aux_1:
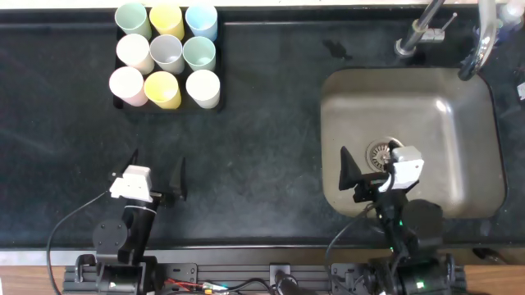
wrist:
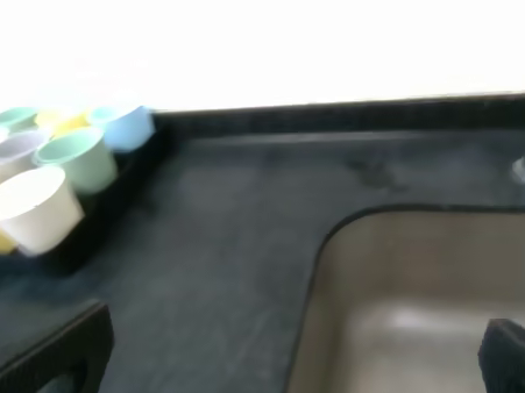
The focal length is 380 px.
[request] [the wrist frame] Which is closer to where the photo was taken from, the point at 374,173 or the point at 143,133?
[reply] point at 374,173
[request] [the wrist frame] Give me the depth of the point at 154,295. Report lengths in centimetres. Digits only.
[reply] 36.6
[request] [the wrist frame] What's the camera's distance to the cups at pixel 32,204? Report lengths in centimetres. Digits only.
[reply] 37.2
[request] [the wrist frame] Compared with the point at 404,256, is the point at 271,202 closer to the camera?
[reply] No.
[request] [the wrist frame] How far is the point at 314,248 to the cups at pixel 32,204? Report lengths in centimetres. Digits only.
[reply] 26.5
